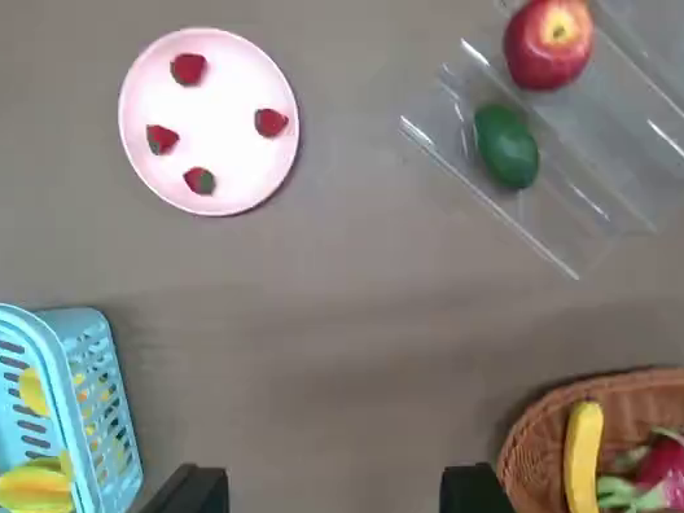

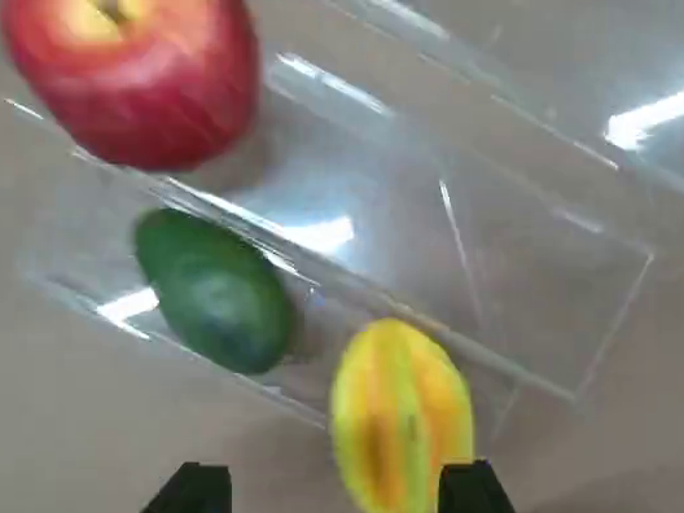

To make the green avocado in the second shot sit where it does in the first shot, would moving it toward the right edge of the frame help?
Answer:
yes
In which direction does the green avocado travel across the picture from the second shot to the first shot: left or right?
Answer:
right
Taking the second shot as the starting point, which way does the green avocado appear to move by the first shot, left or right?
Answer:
right
